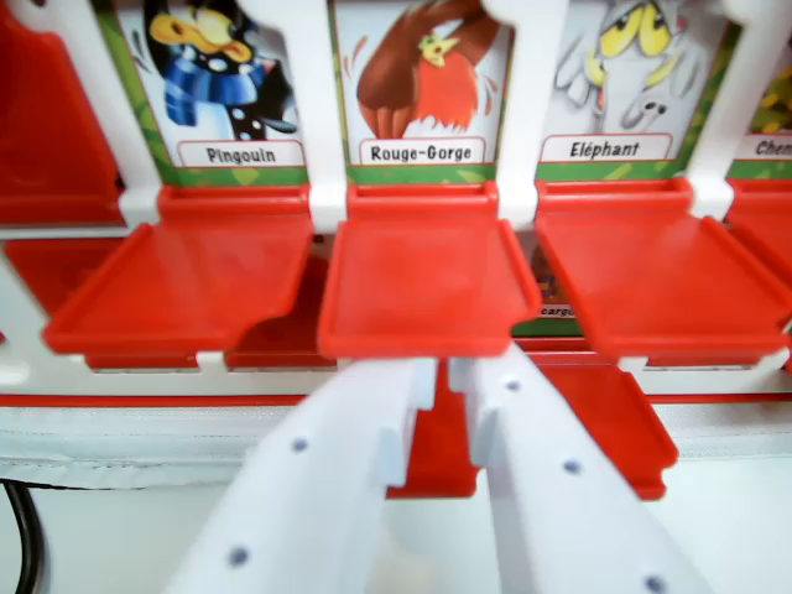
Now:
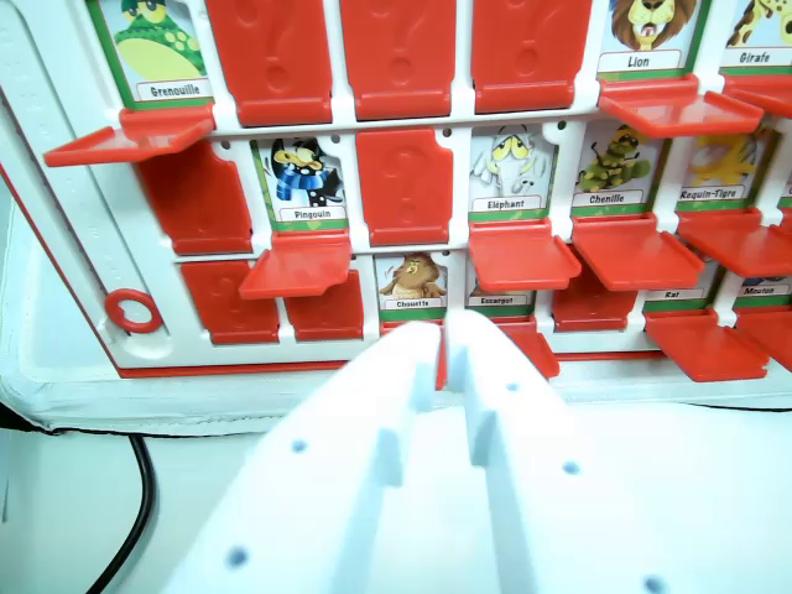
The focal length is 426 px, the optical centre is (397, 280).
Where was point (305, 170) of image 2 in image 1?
[217, 61]
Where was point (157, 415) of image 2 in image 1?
[30, 456]
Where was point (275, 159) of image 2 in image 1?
[153, 34]
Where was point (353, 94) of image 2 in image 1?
out of view
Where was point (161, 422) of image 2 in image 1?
[41, 464]
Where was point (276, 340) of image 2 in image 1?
[194, 367]
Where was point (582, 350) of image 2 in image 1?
[680, 392]
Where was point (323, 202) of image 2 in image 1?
[260, 132]
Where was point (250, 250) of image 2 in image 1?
[121, 222]
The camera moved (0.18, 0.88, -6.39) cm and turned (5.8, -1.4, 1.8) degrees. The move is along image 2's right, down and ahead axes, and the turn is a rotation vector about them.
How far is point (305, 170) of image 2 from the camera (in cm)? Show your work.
Match in image 1: (217, 61)
Lens distortion: small
Without the rotation = (217, 61) rotated by (-5.8, 1.4, -1.8) degrees = (231, 120)
Parallax in x = 231 − 305 = -74 px
Pixels from centre = 231 − 397 = -166 px
Depth = (focal length × move right − pixels from centre × move ahead) / parallax = (426 × 0.18 − (-166) × (-6.39)) / (-74) = (76.68 − 1060.74) / (-74) = -984.06 / (-74) = 13.3 cm
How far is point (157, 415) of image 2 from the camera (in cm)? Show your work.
Match in image 1: (30, 456)
Lens distortion: small
Without the rotation = (30, 456) rotated by (-5.8, 1.4, -1.8) degrees = (37, 516)
Parallax in x = 37 − 157 = -120 px
Pixels from centre = 37 − 397 = -360 px
Depth = (focal length × move right − pixels from centre × move ahead) / parallax = (426 × 0.18 − (-360) × (-6.39)) / (-120) = (76.68 − 2300.4) / (-120) = -2223.72 / (-120) = 18.5 cm
